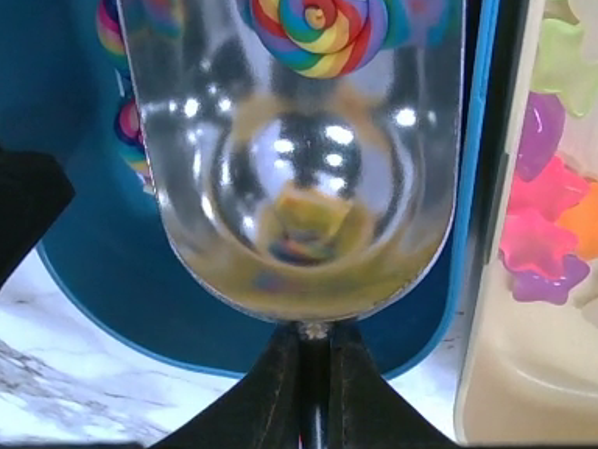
Which is closer to the camera if you compare the surface at [123, 159] and the surface at [239, 14]? Use a full sentence. Answer: In the comparison between the surface at [123, 159] and the surface at [239, 14], the closer to the camera is the surface at [239, 14].
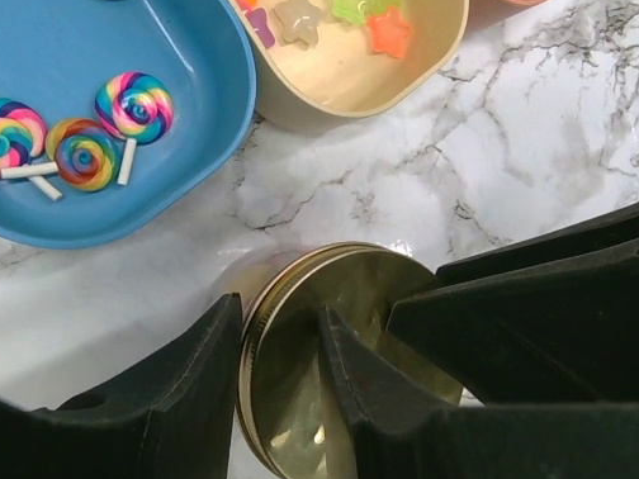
Which is closer to the camera if you compare the surface at [103, 128] and the surface at [136, 459]? Use a full sentence. Answer: In the comparison between the surface at [103, 128] and the surface at [136, 459], the closer to the camera is the surface at [136, 459].
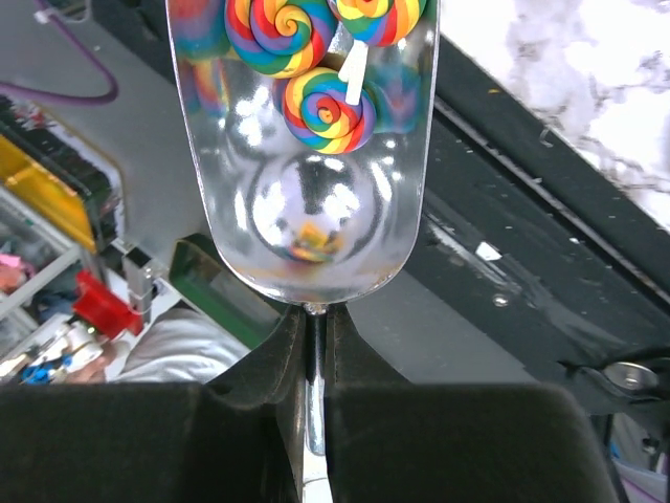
Which is closer to the camera if you compare the surface at [44, 289] and the surface at [423, 228]? Use a full sentence. Answer: In the comparison between the surface at [44, 289] and the surface at [423, 228], the closer to the camera is the surface at [423, 228].
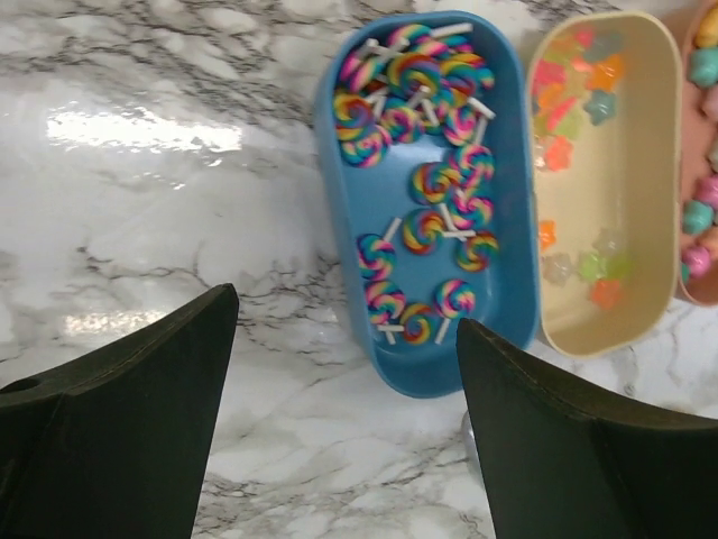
Which is closer to the camera if you compare the surface at [136, 189] and the surface at [495, 437]? Use a full sentence. Answer: In the comparison between the surface at [136, 189] and the surface at [495, 437], the closer to the camera is the surface at [495, 437].
